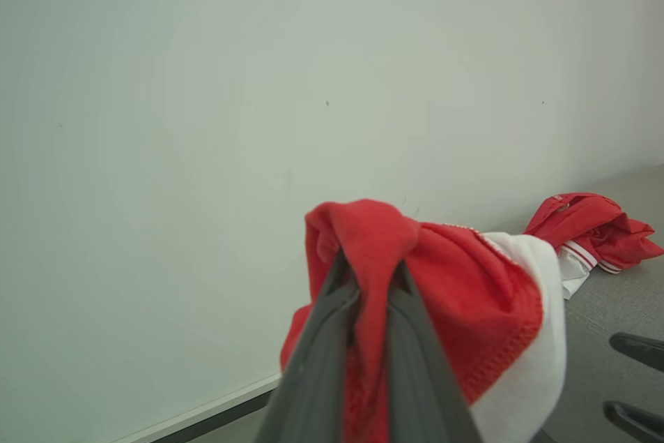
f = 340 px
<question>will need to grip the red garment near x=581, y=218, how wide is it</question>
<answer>About 9.2 centimeters.</answer>
